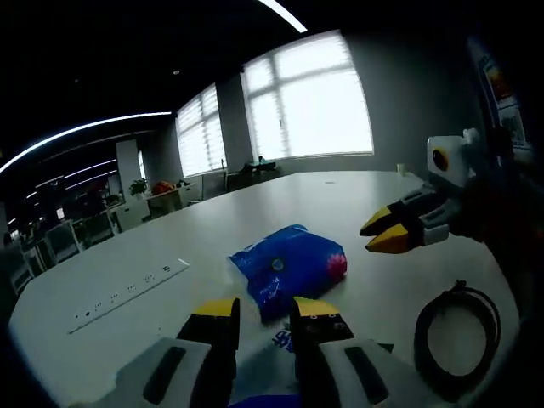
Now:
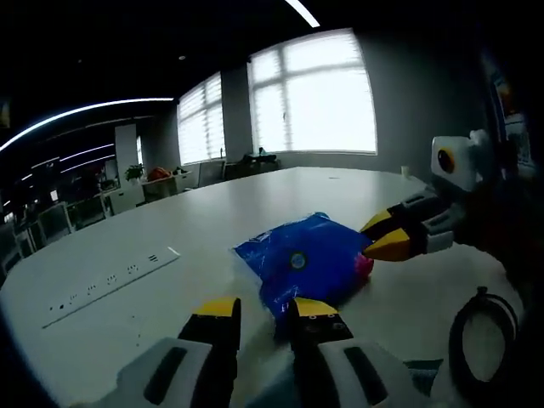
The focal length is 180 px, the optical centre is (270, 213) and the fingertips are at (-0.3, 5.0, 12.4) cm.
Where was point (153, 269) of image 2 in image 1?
[166, 278]
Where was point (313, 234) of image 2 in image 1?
[288, 243]
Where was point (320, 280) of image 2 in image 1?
[298, 280]
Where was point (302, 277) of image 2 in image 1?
[283, 278]
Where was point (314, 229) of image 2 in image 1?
[291, 239]
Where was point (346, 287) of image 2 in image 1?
[322, 283]
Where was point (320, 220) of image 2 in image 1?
[296, 231]
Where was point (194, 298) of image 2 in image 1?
[200, 301]
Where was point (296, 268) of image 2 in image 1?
[277, 270]
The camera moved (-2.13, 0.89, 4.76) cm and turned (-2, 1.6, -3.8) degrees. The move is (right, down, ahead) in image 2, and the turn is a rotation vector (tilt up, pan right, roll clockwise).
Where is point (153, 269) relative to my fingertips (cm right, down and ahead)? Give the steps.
Same point in image 1: (166, 278)
Lens distortion: too large to triangulate
Depth by eye: about 23.2 cm
Right of the camera: about -18.6 cm
Down from the camera: about 8.8 cm
Offset = (right, down, depth) - fingertips = (-18.6, 8.8, 23.2) - (-0.3, 5.0, 12.4) = (-18.3, 3.8, 10.8) cm
Between the fingers? no
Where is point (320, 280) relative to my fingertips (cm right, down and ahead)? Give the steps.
Same point in image 1: (298, 280)
Lens distortion: too large to triangulate
Depth by eye: about 14.6 cm
Right of the camera: about 4.4 cm
Down from the camera: about 5.8 cm
Offset = (right, down, depth) - fingertips = (4.4, 5.8, 14.6) - (-0.3, 5.0, 12.4) = (4.7, 0.8, 2.2) cm
Between the fingers? no
